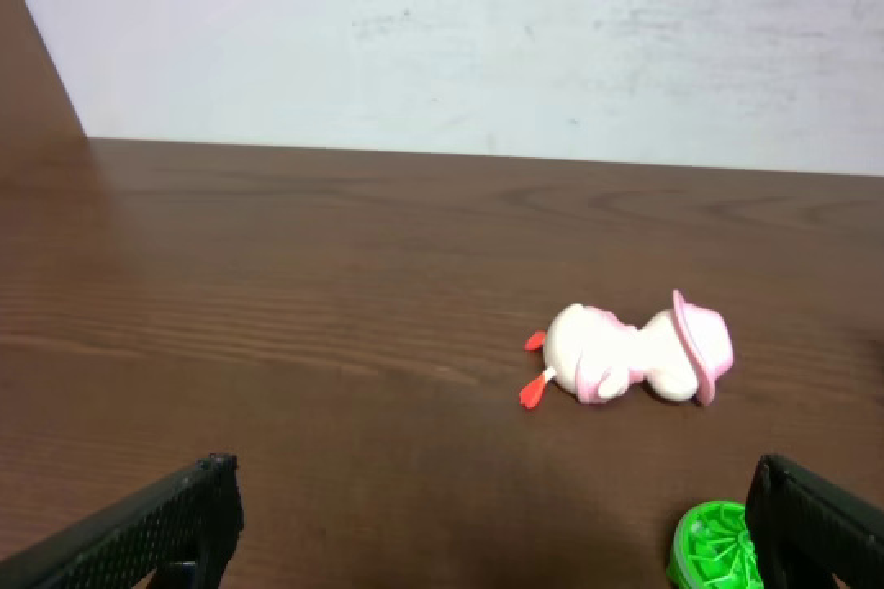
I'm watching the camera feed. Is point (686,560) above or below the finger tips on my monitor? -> below
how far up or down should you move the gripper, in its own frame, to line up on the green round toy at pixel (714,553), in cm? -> 12.0 cm down
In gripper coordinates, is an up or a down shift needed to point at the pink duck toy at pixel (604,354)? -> down
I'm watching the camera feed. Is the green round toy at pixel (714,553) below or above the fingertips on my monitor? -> below
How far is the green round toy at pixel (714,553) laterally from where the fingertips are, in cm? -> 9.5 cm to the right
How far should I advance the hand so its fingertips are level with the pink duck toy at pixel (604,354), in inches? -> 7.2 in
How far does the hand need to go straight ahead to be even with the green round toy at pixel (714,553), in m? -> 0.079 m
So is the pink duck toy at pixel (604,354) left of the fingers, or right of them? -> right
